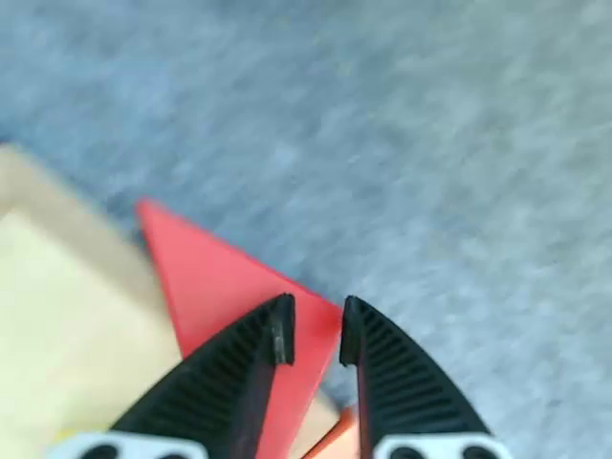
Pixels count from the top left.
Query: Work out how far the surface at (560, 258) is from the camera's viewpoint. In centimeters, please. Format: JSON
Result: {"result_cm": 13.1}
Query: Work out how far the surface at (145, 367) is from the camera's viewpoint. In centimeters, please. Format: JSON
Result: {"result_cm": 12.6}
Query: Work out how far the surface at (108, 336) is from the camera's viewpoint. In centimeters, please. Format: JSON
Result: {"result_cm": 12.4}
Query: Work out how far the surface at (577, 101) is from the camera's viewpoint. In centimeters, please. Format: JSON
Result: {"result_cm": 12.3}
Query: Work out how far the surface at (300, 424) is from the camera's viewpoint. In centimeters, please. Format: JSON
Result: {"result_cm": 12.4}
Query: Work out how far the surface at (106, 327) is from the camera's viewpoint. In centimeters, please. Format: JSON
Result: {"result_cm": 12.3}
